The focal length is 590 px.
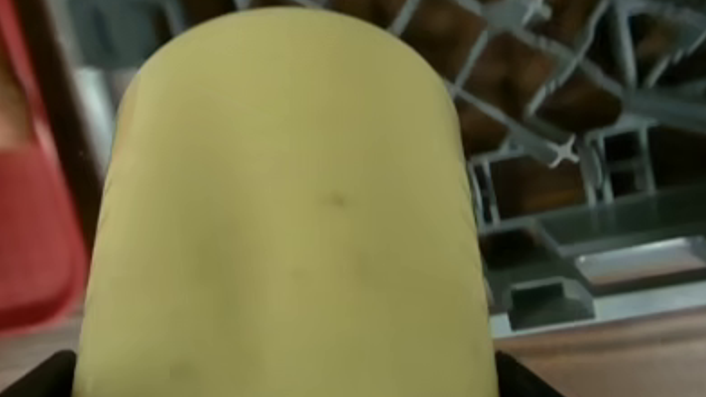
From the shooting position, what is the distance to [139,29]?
9.97 inches

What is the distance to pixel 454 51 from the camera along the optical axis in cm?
29.2

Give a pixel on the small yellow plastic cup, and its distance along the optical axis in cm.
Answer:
(286, 204), 7.7 cm

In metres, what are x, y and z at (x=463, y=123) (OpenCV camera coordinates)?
(0.054, -0.038, 0.298)

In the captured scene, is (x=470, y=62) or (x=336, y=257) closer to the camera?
(x=336, y=257)

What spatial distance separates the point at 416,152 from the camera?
8.9 centimetres

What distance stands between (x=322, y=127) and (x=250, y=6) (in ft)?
0.750

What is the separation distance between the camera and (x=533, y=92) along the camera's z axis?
292 millimetres

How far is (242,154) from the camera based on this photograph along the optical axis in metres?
0.081

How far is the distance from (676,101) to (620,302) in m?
0.097

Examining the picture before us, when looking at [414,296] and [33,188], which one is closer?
[414,296]

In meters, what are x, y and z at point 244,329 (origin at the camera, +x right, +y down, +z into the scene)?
(-0.013, 0.016, 0.071)

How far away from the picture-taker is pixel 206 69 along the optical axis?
90mm

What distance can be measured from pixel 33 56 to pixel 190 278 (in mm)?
301

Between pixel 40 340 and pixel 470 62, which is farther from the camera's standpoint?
pixel 40 340

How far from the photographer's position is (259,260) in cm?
7.4

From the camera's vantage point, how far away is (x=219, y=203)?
3.07 inches
